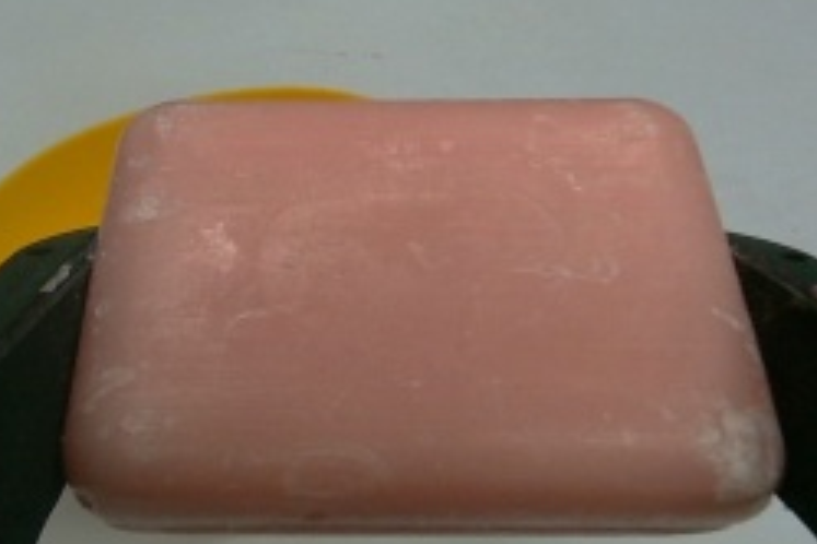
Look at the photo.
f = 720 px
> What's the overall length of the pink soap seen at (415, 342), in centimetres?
close to 7.2 cm
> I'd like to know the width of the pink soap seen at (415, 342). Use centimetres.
It measures about 5.0 cm.
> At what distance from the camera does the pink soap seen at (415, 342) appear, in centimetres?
7.4 cm, roughly.
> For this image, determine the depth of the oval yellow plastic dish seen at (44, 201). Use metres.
About 0.186 m from the camera.
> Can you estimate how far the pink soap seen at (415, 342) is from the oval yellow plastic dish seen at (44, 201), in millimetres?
The distance is about 140 mm.
